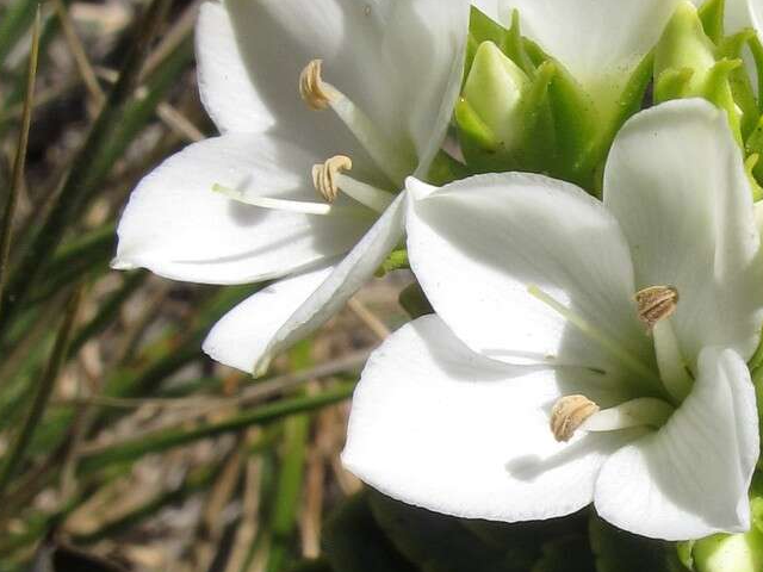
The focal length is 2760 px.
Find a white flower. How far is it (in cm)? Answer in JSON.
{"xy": [581, 342], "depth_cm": 6.8}
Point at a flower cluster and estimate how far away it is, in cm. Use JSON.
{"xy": [745, 235], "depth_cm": 6.3}
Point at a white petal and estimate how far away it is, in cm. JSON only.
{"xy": [466, 433], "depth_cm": 6.4}
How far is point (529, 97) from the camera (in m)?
0.067
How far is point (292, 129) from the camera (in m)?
0.072
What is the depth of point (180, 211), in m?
0.071
